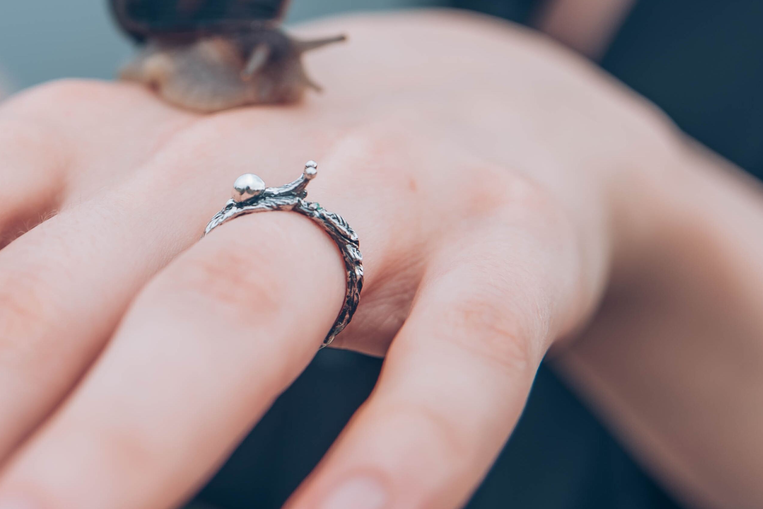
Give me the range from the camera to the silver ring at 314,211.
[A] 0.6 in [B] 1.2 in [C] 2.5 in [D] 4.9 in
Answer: [D] 4.9 in
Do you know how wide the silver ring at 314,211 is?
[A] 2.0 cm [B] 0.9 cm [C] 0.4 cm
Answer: [A] 2.0 cm
